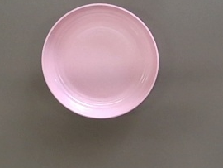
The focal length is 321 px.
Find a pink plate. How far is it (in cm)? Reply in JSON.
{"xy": [100, 60], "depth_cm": 56.2}
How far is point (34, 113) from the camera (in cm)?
58.4
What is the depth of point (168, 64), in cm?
56.6
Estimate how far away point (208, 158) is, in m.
0.59
